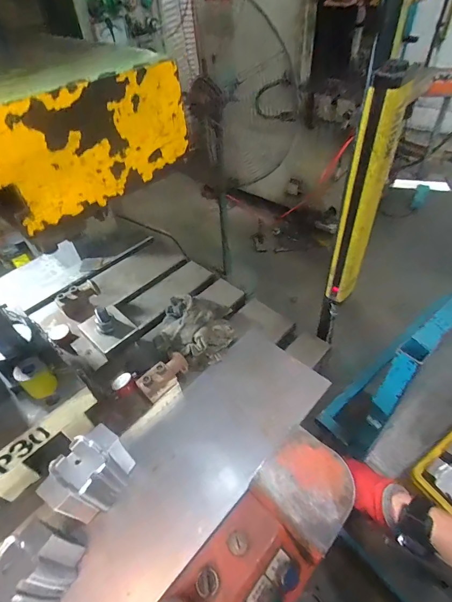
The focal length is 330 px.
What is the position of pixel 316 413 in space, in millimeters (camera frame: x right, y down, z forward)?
(233, 291, 861)

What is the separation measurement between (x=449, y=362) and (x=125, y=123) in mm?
975

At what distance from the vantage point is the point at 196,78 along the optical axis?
1.257m

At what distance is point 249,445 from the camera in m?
0.547

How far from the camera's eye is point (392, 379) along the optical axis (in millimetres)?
555

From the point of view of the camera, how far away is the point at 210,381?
2.081 feet

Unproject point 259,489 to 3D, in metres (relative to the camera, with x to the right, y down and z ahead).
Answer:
(0.049, 0.282, 0.499)

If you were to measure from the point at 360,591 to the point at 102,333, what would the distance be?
1.197 meters

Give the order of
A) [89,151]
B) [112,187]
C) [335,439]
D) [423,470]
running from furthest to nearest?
1. [335,439]
2. [423,470]
3. [112,187]
4. [89,151]

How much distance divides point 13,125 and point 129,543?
0.551 meters

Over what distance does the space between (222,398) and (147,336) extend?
232 millimetres

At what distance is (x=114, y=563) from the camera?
1.572ft

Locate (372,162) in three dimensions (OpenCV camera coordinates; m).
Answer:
(0.185, -0.176, 0.423)

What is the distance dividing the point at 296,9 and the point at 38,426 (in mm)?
2002

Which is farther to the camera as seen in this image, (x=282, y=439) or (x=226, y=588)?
(x=282, y=439)

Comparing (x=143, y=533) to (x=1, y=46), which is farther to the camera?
(x=143, y=533)

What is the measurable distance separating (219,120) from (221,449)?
1.280 metres

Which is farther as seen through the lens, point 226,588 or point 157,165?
point 226,588

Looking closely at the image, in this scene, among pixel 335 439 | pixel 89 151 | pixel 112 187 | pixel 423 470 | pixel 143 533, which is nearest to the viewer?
pixel 89 151

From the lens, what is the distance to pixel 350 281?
57.5 centimetres

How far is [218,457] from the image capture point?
0.548m

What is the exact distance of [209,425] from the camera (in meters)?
0.572

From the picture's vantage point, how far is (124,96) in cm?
22.6
